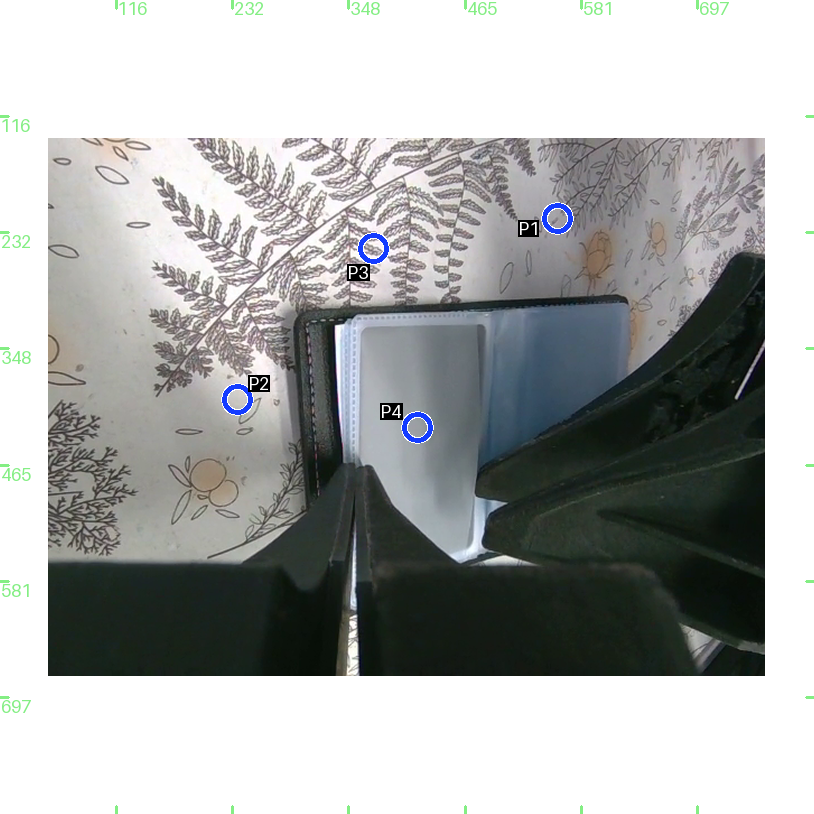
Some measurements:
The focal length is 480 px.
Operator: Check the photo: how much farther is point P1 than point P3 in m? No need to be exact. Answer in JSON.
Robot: {"answer_m": 0.05}
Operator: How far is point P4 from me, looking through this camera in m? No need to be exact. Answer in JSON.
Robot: {"answer_m": 0.17}
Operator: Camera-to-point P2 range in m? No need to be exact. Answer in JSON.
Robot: {"answer_m": 0.14}
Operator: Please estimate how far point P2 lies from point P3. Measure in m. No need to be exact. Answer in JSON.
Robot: {"answer_m": 0.06}
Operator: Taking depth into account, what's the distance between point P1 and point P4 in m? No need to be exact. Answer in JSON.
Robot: {"answer_m": 0.10}
